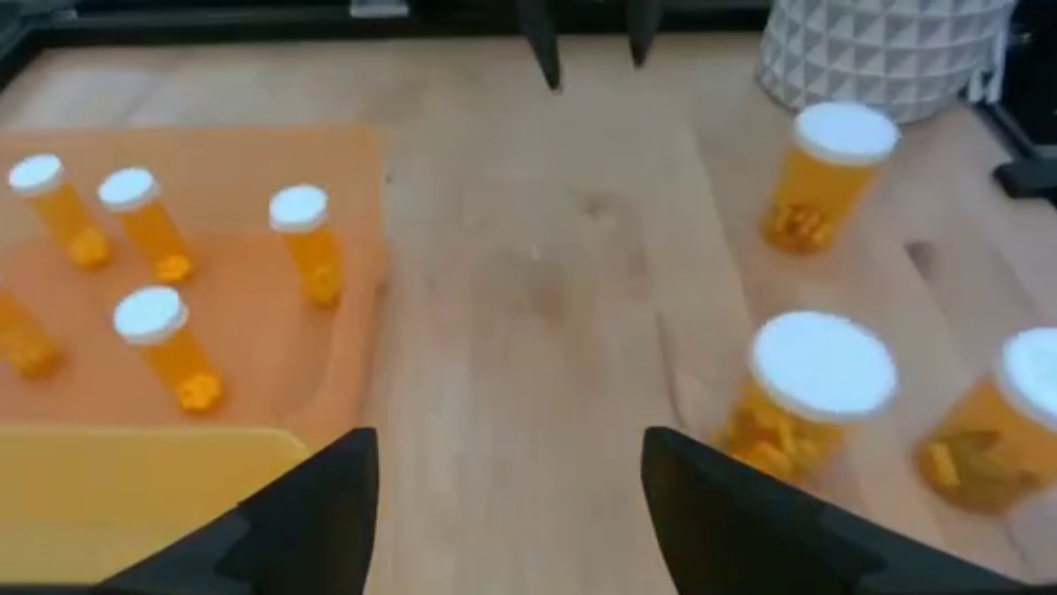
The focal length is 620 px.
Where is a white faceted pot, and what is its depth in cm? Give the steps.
Pixel: (884, 54)
Edge pixels: (759, 62), (1002, 62)
Size in pixels = 1002 - 759 = 243 px
True size ≈ 15.4 cm
Distance = focal length * true size / size in pixels = 620 * 15.4 / 243 = 39.3 cm
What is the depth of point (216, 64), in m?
0.50
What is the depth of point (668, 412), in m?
0.28
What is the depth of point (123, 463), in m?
0.22
